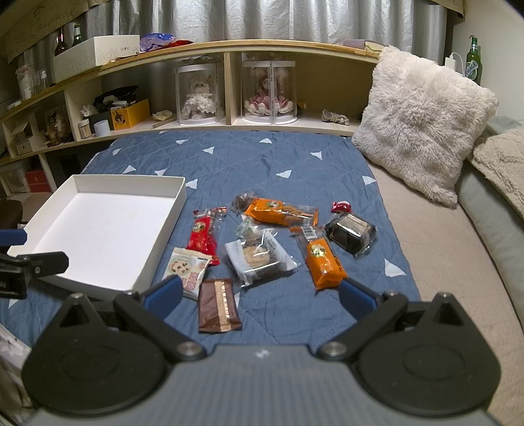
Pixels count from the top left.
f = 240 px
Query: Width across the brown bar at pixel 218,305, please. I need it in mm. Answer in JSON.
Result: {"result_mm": 49}
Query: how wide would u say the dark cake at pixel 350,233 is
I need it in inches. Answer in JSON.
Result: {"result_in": 3.2}
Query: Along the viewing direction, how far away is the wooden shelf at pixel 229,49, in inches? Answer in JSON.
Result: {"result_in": 22.8}
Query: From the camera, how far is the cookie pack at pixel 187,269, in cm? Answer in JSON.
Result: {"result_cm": 32.8}
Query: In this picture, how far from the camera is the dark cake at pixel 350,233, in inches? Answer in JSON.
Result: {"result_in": 14.8}
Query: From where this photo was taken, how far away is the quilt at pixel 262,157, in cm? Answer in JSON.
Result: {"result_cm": 60.0}
